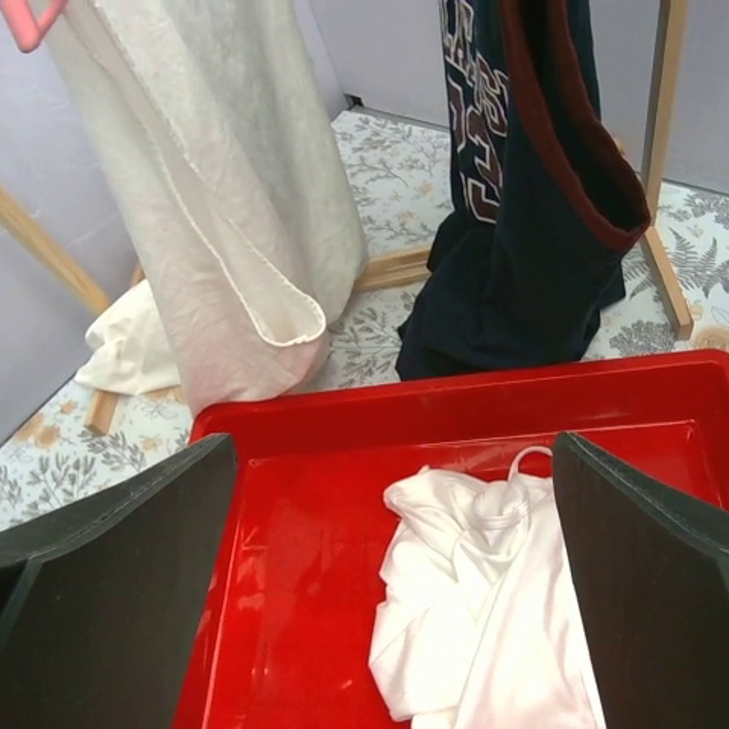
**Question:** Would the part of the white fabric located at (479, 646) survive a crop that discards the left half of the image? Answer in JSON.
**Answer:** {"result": "yes"}

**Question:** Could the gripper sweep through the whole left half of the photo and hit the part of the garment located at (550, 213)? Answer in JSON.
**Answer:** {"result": "no"}

